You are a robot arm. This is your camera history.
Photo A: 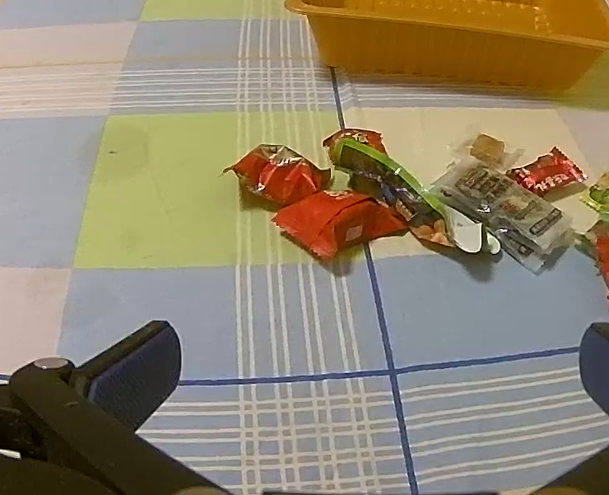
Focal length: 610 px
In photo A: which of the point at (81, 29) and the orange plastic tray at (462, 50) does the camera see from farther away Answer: Of the point at (81, 29) and the orange plastic tray at (462, 50), the more remote from the camera is the point at (81, 29).
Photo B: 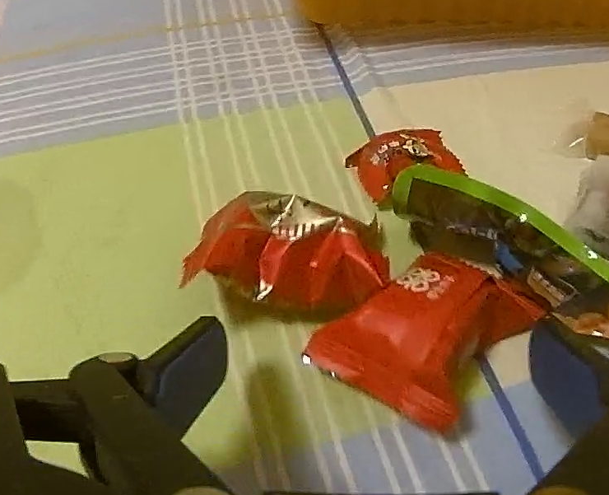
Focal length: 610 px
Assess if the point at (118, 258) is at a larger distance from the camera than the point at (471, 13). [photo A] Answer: no
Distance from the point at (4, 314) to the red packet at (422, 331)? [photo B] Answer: Measured point to point, the red packet at (422, 331) and the point at (4, 314) are 14.5 centimeters apart.
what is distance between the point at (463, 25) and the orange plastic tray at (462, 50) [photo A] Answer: The estimated distance from the orange plastic tray at (462, 50) to the point at (463, 25) is 3.1 centimeters.
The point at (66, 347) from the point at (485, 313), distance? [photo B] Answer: The estimated distance from the point at (485, 313) to the point at (66, 347) is 13.7 centimeters.
